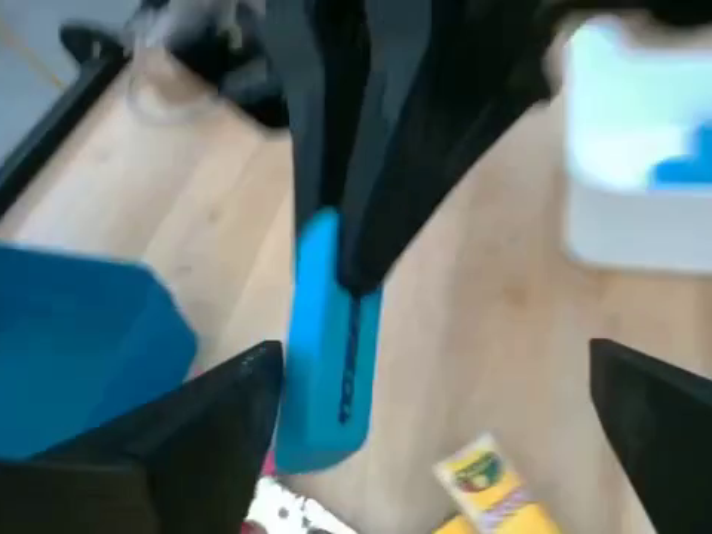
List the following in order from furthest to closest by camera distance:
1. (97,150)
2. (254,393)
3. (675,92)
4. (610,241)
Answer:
(97,150), (675,92), (610,241), (254,393)

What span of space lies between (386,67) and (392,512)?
215mm

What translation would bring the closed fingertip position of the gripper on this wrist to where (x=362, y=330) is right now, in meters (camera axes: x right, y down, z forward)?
(-0.016, -0.004, 0.012)

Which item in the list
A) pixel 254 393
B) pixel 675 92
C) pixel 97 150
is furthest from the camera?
pixel 97 150

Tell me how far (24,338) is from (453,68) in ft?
1.187

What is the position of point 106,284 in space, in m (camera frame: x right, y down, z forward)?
(-0.153, 0.011, 0.305)

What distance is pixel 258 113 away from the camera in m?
0.205

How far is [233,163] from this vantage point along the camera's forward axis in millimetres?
408

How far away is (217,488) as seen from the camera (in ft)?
0.255

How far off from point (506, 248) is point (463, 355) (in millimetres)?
79

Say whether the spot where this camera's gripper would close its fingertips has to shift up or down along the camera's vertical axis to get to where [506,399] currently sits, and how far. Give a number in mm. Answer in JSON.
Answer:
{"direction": "down", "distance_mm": 53}

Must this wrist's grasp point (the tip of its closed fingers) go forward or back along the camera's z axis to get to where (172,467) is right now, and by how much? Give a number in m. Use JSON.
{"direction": "back", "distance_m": 0.043}

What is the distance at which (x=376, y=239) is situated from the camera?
11.8 cm

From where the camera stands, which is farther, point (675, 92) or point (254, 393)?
point (675, 92)

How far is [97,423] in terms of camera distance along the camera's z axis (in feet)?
0.787

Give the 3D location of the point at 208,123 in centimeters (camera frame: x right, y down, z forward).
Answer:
(-13.3, -13.0, 44.6)

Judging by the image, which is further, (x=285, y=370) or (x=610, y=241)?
(x=610, y=241)

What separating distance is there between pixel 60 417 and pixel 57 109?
31.9 cm

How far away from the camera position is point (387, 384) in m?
0.278

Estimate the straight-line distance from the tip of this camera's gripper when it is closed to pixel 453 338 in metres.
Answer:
0.181

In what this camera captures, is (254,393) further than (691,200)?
No

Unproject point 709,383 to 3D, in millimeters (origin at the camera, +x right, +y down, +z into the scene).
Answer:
(60, 20, 77)

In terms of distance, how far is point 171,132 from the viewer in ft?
1.477

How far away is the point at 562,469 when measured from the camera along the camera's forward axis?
233 millimetres

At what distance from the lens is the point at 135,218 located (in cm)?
39.7

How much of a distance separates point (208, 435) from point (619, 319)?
0.259m

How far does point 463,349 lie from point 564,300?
0.068 m
